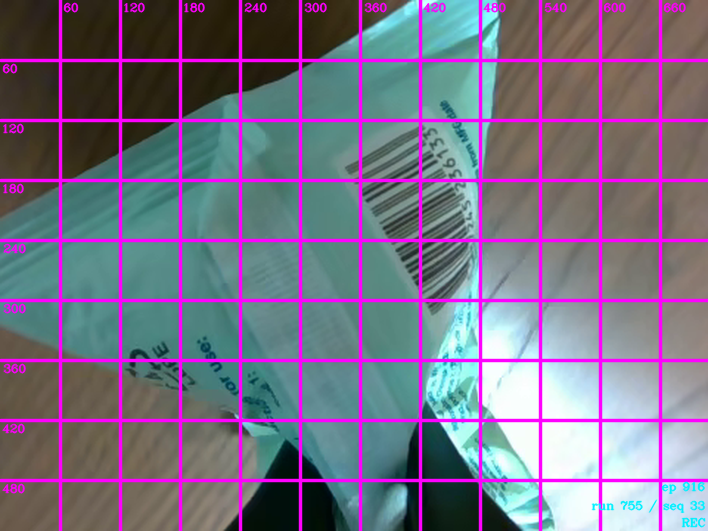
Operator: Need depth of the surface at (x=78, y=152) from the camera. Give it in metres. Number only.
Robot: 0.108
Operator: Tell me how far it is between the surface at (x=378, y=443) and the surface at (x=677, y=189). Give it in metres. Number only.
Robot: 0.111
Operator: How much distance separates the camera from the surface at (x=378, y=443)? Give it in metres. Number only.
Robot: 0.066
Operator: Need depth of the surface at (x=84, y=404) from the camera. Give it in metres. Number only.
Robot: 0.130
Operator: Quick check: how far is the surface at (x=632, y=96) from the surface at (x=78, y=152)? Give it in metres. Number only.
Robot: 0.132
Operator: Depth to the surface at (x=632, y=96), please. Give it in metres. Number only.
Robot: 0.116
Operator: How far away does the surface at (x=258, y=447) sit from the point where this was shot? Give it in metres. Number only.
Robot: 0.140
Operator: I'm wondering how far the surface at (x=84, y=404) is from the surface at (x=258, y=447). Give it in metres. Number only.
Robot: 0.049
